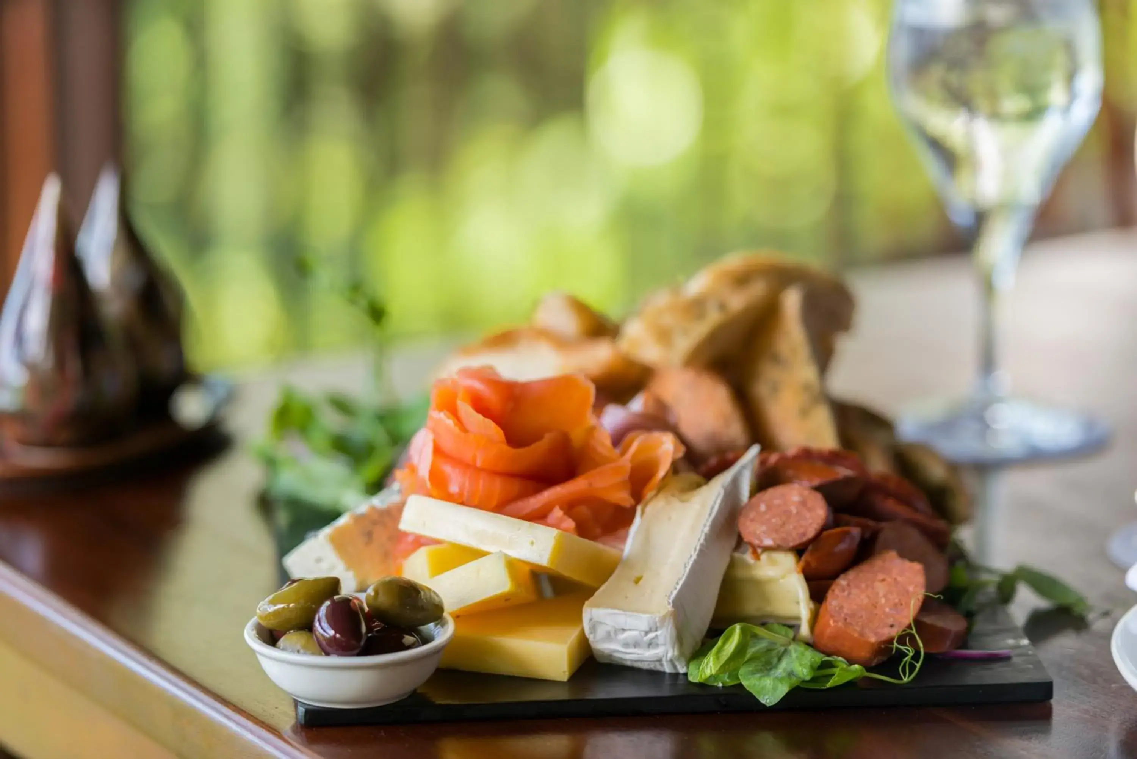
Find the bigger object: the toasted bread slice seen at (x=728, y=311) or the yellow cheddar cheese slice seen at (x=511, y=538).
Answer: The toasted bread slice comes out bigger.
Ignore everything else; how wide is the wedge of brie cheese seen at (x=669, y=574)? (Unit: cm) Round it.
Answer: 4 cm or so.
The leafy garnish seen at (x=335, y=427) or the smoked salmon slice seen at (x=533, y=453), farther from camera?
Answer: the leafy garnish
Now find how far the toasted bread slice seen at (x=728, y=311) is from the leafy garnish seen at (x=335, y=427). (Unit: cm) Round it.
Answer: 25 cm or so.
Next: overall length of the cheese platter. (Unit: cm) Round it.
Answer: I'd say 30 cm.
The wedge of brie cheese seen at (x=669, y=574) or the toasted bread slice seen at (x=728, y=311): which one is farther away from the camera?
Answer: The toasted bread slice is the farther one.
